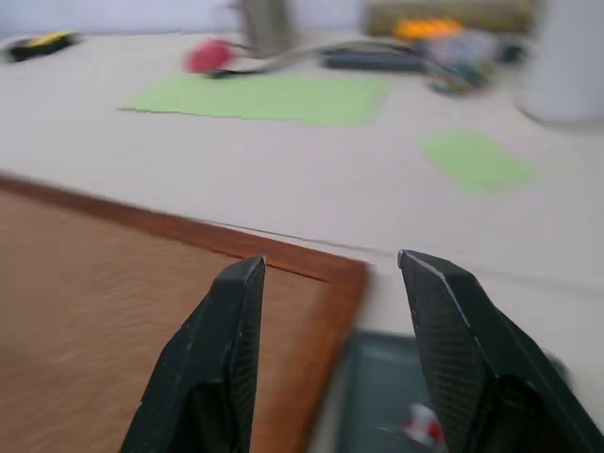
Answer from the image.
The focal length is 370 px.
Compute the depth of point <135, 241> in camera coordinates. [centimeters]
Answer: Roughly 24.2 cm from the viewpoint.
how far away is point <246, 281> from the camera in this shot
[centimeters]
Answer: Its depth is about 7.8 cm.
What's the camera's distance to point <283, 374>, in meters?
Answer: Close to 0.165 m.
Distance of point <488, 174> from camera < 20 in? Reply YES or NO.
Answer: YES
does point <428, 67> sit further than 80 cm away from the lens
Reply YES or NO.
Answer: NO
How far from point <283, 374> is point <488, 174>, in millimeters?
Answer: Best guess: 198 mm.
